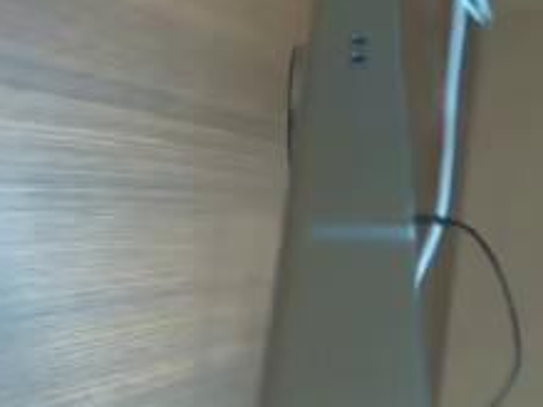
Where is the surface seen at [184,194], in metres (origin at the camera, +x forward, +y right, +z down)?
(0.464, -0.048, -0.004)

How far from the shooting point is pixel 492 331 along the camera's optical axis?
0.975 metres

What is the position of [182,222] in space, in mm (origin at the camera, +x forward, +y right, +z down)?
(465, -50, 11)

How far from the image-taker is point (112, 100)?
0.402m

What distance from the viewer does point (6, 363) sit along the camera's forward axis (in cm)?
35.8

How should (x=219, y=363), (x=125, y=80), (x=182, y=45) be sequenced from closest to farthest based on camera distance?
(x=125, y=80) → (x=182, y=45) → (x=219, y=363)

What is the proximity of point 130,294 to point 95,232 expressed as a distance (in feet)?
0.153

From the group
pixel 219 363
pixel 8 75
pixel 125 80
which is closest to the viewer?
pixel 8 75

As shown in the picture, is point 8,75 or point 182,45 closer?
point 8,75

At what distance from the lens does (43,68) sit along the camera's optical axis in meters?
0.361

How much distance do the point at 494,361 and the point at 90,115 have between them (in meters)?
0.726

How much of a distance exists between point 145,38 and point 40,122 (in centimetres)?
8.3

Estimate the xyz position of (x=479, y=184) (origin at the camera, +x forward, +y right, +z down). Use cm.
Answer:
(98.3, 26.0, -2.3)

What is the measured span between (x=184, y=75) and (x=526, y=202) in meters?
0.620

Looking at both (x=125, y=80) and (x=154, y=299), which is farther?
(x=154, y=299)

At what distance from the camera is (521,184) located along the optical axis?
3.142ft

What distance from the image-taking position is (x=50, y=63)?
36.5cm

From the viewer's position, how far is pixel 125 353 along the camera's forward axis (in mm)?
431

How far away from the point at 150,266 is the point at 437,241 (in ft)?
1.787

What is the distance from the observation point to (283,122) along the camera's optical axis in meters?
0.558

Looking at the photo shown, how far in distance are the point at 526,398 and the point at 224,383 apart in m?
0.564

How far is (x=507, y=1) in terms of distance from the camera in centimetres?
96.8

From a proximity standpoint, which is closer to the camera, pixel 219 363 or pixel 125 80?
pixel 125 80
